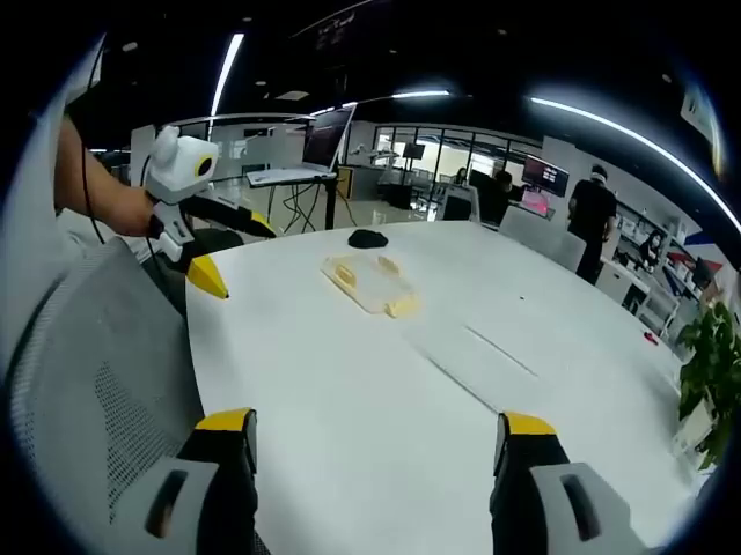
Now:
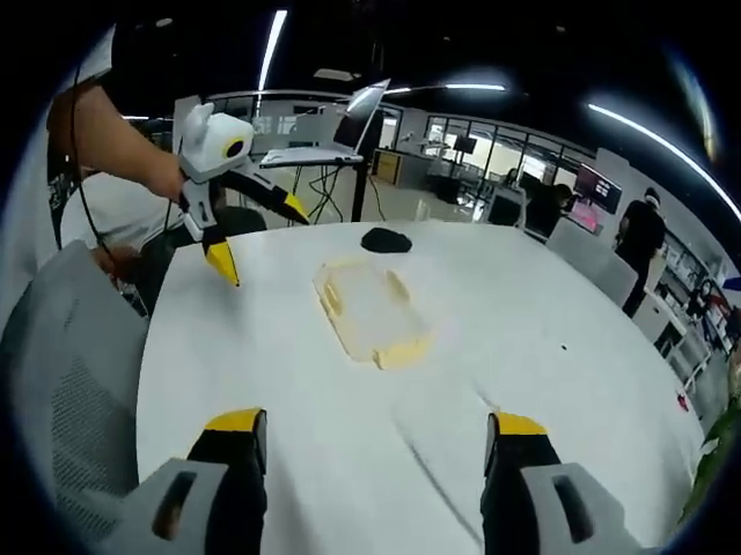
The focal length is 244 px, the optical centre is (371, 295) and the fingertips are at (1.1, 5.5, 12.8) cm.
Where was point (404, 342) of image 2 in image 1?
[403, 300]
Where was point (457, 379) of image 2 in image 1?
[449, 320]
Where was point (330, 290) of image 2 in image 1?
[343, 271]
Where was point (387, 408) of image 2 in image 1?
[405, 339]
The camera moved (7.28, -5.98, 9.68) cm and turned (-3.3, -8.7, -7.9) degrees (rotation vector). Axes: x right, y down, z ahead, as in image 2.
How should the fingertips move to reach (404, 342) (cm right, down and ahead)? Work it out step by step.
Same point in image 1: (403, 300)
Lens distortion: small
With the camera's turn undone = (403, 300) rotated by (3.3, 8.7, 7.9) degrees = (442, 293)
Disparity in y = 293 - 342 = -49 px
Pixels from centre = 293 - 295 = -2 px
Depth = (focal length * move down - pixels from centre * move ahead) / disparity = (244 * (-5.98) - (-2) * 9.68) / (-49) = (-1459.12 - (-19.36)) / (-49) = -1439.76 / (-49) = 29.4 cm
Right of the camera ~ 4.0 cm
Down from the camera ~ 5.9 cm
Offset = (right, down, depth) - fingertips = (4.0, 5.9, 29.4) - (1.1, 5.5, 12.8) = (2.9, 0.4, 16.6) cm
Between the fingers? no
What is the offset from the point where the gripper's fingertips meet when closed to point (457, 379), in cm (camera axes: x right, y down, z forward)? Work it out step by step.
Same point in image 1: (449, 320)
Lens distortion: too large to triangulate
Depth by eye ~ 25.6 cm
Right of the camera ~ 9.9 cm
Down from the camera ~ 9.7 cm
Offset = (right, down, depth) - fingertips = (9.9, 9.7, 25.6) - (1.1, 5.5, 12.8) = (8.8, 4.2, 12.8) cm
Between the fingers? no
